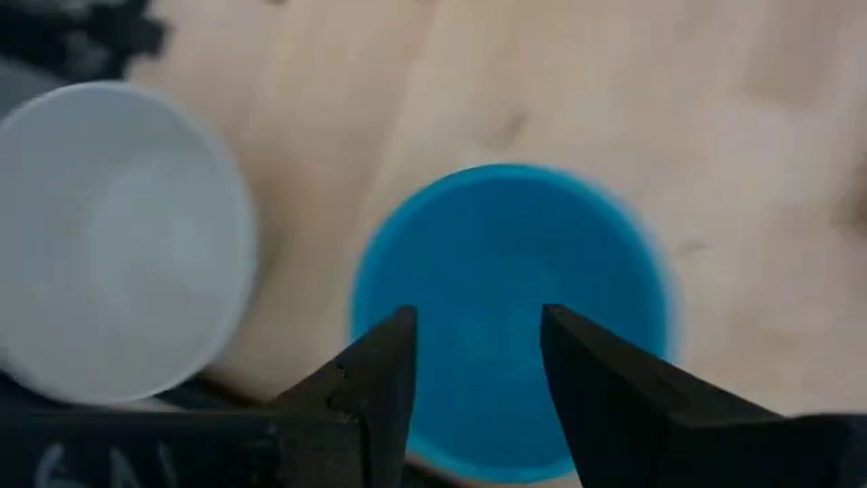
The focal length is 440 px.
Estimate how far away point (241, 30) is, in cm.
28.9
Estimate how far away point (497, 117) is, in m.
0.27
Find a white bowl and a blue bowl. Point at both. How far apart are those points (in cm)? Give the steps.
White bowl: pixel (128, 222), depth ≈ 29.7 cm
Blue bowl: pixel (510, 239), depth ≈ 25.7 cm
Difference in the image plane ≈ 25.5 cm
Depth difference = 29.7 − 25.7 = 4.0 cm
Straight-line distance = √(difference in the image plane² + depth difference²) = √(25.5² + 4.0²) = 25.8 cm
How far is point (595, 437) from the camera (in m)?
0.08
